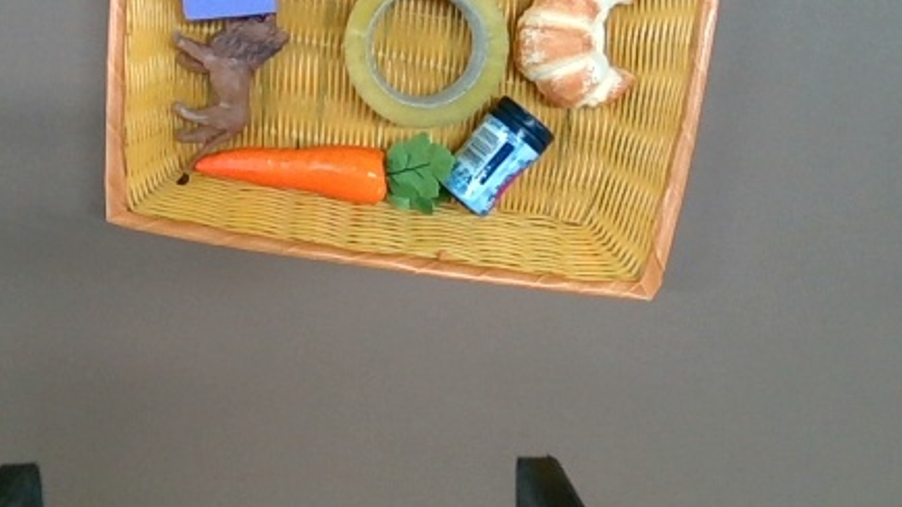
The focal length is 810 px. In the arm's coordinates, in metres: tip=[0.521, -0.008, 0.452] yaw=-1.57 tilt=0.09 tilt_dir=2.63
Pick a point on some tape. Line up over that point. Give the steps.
Tape: pixel (470, 92)
Where the gripper would land: (340, 145)
Offset right in the picture ≈ 0.090 m
Offset up in the picture ≈ 0.042 m
Picture right, in the arm's axes = (cos(yaw), sin(yaw)) = (cos(-1.57), sin(-1.57)) = (0.001, -1.000)
Picture up, in the arm's axes = (-sin(yaw), cos(yaw)) = (1.000, 0.001)
Move = offset right * picture right + offset up * picture up = 0.090 * (0.001, -1.000) + 0.042 * (1.000, 0.001) = (0.042, -0.090) m
Target = tip + move = (0.521, -0.008) + (0.042, -0.090) = (0.563, -0.098) m
Distance to move = sqrt(0.042^2 + (-0.090)^2) = 0.099 m
Lined up to begin with (within 0.02 m)? 0.099 >= 0.02, so no
